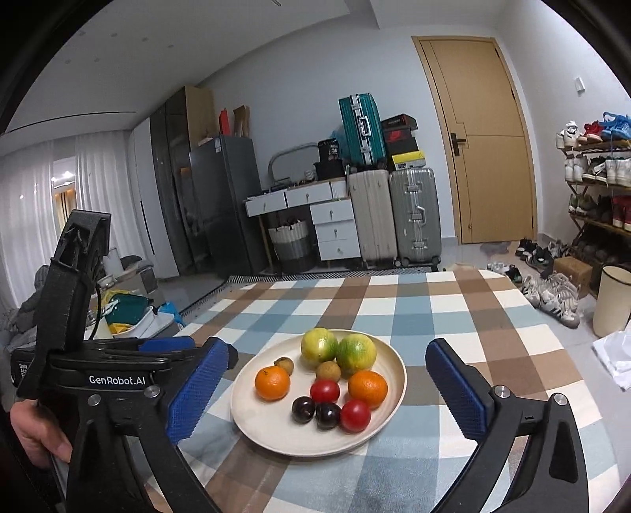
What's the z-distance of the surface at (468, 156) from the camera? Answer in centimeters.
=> 196.0
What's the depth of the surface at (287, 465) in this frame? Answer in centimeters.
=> 17.1
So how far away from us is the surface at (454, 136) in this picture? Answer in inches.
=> 76.4
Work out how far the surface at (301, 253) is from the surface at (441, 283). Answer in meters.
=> 1.866
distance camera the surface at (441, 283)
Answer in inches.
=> 18.7
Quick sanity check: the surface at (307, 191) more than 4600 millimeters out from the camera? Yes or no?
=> No.
